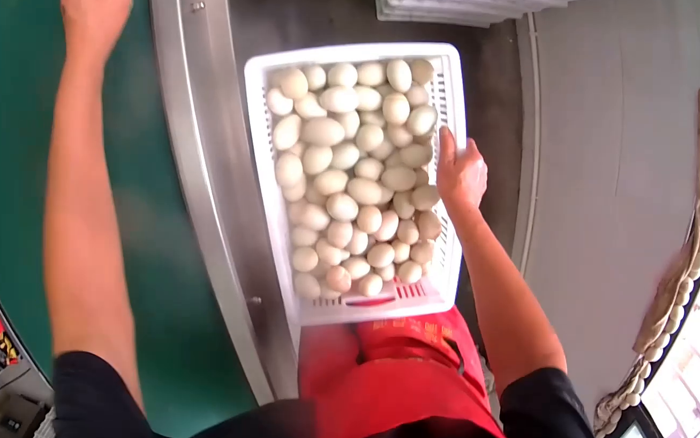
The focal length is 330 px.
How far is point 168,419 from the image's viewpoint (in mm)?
613

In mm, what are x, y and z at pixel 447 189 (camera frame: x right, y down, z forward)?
(146, -45, 480)

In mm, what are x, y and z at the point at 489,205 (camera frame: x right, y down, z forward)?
(670, -70, 1485)

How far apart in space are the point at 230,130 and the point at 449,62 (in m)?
0.397

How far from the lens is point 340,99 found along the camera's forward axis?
0.496 m

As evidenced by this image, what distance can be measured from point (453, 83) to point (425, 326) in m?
0.438

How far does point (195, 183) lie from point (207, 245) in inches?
3.52

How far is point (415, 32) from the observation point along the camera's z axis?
1.089m

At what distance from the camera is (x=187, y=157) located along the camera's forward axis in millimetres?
366

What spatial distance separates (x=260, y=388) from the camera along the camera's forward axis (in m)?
0.520

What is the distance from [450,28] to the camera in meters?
1.097

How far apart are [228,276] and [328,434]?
26.8 centimetres

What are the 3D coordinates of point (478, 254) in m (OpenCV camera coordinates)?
(0.180, 0.047, 0.434)

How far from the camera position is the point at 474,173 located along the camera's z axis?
476 mm

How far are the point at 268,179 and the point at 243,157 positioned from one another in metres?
0.104

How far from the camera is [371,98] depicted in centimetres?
49.7

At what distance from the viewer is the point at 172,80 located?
0.327 meters
